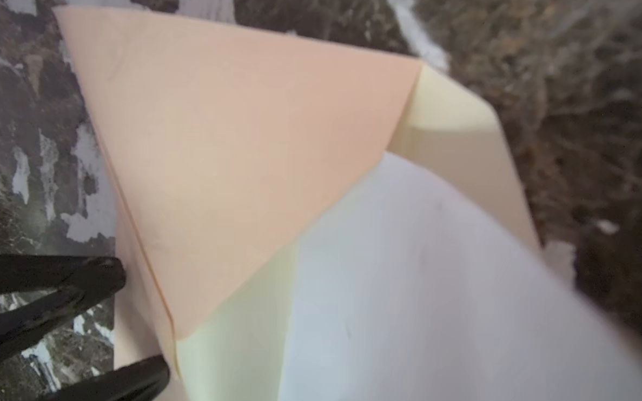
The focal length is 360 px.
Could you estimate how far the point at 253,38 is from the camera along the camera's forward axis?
0.303 feet

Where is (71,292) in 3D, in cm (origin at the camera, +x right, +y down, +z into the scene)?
(-8.4, 2.9, 12.6)

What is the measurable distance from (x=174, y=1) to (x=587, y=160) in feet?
0.355

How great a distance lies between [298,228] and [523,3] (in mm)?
64

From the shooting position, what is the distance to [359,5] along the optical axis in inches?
3.09

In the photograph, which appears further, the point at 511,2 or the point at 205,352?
the point at 205,352

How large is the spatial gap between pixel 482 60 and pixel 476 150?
0.052ft

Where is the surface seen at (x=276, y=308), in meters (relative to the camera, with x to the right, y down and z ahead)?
(-0.012, 0.028, 0.100)

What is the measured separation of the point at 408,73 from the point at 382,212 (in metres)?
0.028

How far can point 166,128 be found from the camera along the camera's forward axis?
0.111 meters

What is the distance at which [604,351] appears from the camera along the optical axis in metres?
0.064

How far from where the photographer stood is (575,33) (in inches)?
2.37

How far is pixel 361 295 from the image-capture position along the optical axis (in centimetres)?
8.4

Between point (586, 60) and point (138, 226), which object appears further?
point (138, 226)

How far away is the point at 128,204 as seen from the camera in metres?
0.126

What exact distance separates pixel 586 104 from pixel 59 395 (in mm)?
127

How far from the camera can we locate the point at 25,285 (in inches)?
4.47

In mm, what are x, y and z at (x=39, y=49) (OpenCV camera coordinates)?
(-107, -54, 145)

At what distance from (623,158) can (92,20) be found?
0.493ft

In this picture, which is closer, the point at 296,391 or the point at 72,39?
the point at 296,391

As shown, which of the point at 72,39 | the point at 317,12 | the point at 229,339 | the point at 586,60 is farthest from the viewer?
the point at 72,39

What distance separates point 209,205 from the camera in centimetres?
10.6

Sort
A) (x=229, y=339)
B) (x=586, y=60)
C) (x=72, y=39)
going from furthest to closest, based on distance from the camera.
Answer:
(x=72, y=39) > (x=229, y=339) > (x=586, y=60)
